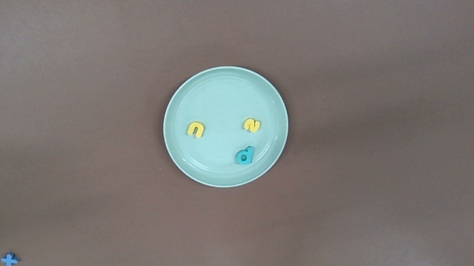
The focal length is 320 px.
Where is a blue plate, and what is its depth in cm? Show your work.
Pixel: (226, 116)
Edge pixels: (163, 126), (287, 126)
Size in the image = 287 - 163 = 124 px
Physical size ≈ 19.8 cm
Distance = focal length * physical size / size in the image = 320 * 19.8 / 124 = 51.1 cm
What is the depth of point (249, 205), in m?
0.589
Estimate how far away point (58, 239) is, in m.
0.605
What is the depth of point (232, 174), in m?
0.554
